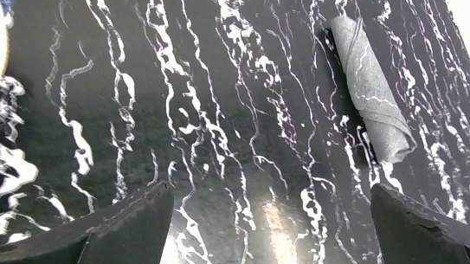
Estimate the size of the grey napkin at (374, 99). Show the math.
True span ≈ 24.5 cm
Opposite edges: (339, 15), (400, 161)
Apparent span = √((400 − 339)² + (161 − 15)²) = 158 px
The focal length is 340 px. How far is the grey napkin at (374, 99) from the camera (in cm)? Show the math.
Depth = focal length × true span / apparent span = 340 × 24.5 / 158 = 52.7 cm
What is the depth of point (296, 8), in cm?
52.7
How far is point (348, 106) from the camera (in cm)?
52.9
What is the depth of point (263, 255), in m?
0.392
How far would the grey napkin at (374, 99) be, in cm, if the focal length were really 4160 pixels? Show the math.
Depth = focal length × true span / apparent span = 4160 × 24.5 / 158 = 645.1 cm
